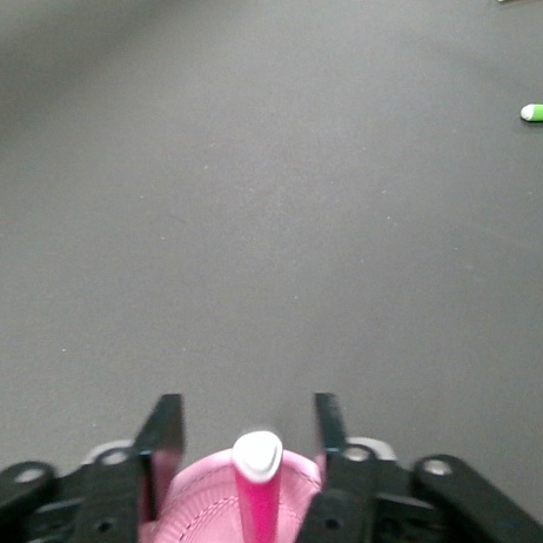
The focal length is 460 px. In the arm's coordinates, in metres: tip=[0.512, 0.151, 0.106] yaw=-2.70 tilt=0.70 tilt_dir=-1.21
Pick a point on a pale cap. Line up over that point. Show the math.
Pale cap: pixel (257, 453)
Going straight down, the gripper lands at: (248, 439)
Gap right in the image ~ 0.003 m
Gap up in the image ~ -0.005 m
Image right, in the arm's axes = (cos(yaw), sin(yaw)) = (cos(-2.70), sin(-2.70)) = (-0.904, -0.427)
Image up, in the arm's axes = (-sin(yaw), cos(yaw)) = (0.427, -0.904)
Move = gap right * image right + gap up * image up = 0.003 * (-0.904, -0.427) + (-0.005) * (0.427, -0.904) = (-0.005, 0.003) m
Target = tip + move = (0.512, 0.151) + (-0.005, 0.003) = (0.507, 0.154) m
Distance to move = sqrt((-0.005)**2 + 0.003**2) = 0.006 m
Already lined up (within 0.02 m)? 0.006 < 0.02, so yes
